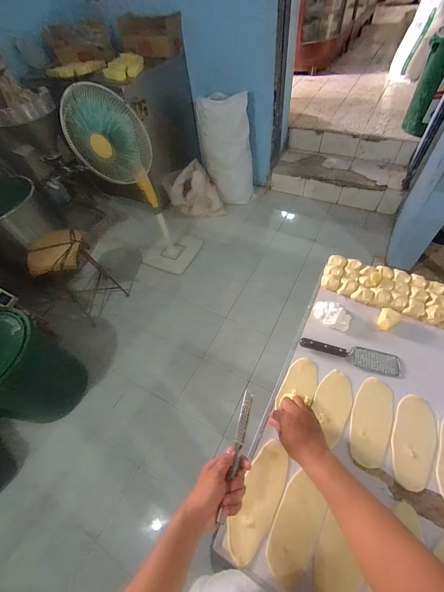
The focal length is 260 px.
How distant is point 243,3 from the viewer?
1.568 metres

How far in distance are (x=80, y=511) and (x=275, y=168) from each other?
8.878 ft

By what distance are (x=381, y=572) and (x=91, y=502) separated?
1.371 meters

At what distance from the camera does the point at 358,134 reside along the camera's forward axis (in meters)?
2.144

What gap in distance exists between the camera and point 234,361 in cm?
152.8

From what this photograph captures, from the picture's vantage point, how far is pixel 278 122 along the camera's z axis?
2056 mm

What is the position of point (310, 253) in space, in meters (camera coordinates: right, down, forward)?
(0.692, -0.337, 1.997)

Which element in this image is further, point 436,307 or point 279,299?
point 279,299

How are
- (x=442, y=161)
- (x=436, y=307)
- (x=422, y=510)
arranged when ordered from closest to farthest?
(x=422, y=510), (x=436, y=307), (x=442, y=161)

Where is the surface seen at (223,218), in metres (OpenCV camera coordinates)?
(0.014, -0.659, 2.161)

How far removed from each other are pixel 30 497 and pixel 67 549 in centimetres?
30.4

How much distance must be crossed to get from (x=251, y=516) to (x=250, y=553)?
0.050 meters

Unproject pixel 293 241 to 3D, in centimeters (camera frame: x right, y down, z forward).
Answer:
(55.6, -42.6, 197.8)

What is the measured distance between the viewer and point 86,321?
174.8cm

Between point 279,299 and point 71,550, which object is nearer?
point 71,550

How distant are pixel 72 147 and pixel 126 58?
39.08 inches

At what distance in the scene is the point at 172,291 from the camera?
187.5 centimetres

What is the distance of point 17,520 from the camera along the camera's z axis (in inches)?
47.11

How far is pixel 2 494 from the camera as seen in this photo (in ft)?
4.052

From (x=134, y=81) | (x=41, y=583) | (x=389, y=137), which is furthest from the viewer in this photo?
(x=389, y=137)

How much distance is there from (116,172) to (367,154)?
2.080m

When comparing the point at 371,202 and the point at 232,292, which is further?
the point at 371,202

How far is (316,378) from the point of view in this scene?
2.034 feet
